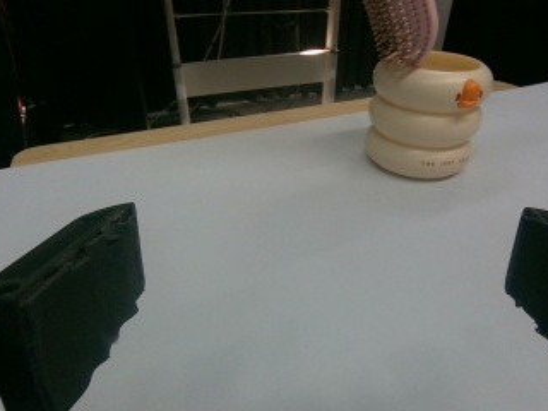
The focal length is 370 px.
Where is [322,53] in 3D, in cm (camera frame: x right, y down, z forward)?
(23.9, -73.8, 179.8)

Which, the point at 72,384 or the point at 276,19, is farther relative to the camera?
the point at 276,19

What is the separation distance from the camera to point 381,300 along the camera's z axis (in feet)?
0.744

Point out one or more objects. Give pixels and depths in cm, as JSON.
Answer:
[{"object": "brush", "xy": [405, 28], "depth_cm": 28.2}, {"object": "cup", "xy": [427, 115], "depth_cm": 31.1}]

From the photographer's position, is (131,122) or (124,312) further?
(131,122)

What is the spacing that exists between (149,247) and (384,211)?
7.31 inches

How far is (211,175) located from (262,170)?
0.050 meters

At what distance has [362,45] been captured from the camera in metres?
2.207

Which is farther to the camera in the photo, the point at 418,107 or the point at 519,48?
the point at 519,48

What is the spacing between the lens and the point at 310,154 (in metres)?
0.393

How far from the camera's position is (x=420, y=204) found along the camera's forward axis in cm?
31.3

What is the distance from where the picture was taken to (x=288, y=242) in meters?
0.275

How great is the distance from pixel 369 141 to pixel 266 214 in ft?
0.457

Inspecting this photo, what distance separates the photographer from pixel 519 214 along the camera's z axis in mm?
299

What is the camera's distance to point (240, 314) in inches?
8.66

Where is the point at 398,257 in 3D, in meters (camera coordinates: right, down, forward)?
(0.088, 0.037, 0.259)

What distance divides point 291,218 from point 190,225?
0.079 meters

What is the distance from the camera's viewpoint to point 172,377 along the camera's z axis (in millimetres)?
188
